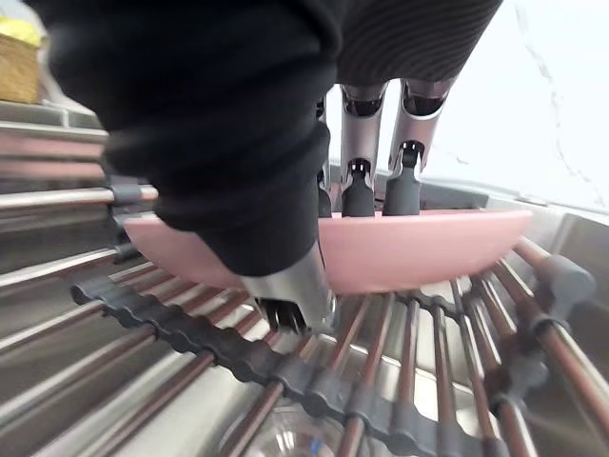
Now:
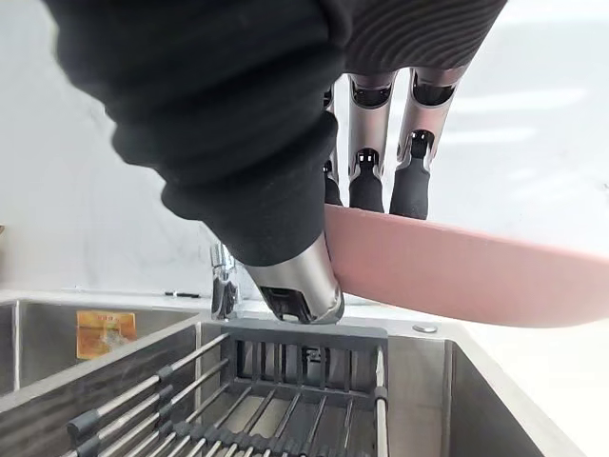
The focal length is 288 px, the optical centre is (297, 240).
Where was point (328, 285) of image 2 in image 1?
moved
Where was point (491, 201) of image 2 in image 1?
out of view
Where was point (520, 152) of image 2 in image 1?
out of view
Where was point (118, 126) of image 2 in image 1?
on the gripper
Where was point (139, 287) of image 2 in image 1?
hidden
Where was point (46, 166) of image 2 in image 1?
out of view
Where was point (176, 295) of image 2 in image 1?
hidden
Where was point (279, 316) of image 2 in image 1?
moved
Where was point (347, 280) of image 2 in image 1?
moved
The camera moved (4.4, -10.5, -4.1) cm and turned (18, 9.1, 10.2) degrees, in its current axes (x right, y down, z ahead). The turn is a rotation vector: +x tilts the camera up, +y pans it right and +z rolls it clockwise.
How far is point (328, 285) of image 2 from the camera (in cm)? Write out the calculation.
Match in image 1: it moved, so can't triangulate
Depth ~ 11.2 cm
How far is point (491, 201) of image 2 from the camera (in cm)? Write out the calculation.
Match in image 1: out of view, so can't triangulate
Depth ~ 49.9 cm
